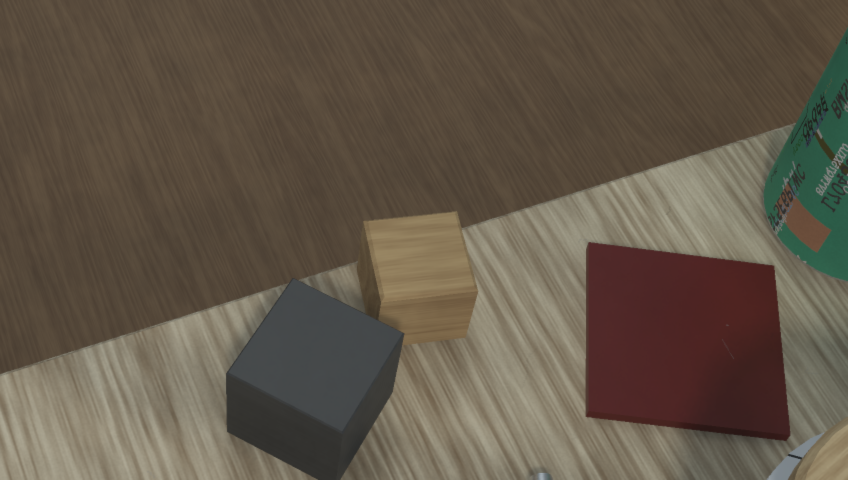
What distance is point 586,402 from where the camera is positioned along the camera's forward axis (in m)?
0.459

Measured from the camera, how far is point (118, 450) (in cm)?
43.1

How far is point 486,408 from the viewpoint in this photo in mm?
455

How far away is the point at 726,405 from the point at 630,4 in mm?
1421

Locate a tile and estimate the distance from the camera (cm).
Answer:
[684, 342], 47.4 cm

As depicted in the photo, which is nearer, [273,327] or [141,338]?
[273,327]

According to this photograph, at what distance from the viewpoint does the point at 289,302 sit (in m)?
0.422

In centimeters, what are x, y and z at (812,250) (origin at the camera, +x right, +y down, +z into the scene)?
(14.5, 0.4, 49.4)

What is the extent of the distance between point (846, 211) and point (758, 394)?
72 mm

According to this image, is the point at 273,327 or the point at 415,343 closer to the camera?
the point at 273,327

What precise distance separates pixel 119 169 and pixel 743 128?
789 millimetres

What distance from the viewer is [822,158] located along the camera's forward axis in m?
0.467

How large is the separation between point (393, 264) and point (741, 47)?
1447 millimetres

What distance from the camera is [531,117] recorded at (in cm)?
168.2

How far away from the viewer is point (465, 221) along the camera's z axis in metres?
1.578

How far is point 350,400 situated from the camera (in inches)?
15.95

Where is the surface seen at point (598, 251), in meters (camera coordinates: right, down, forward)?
(0.065, 0.004, 0.493)

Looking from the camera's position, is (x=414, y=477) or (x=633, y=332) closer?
(x=414, y=477)
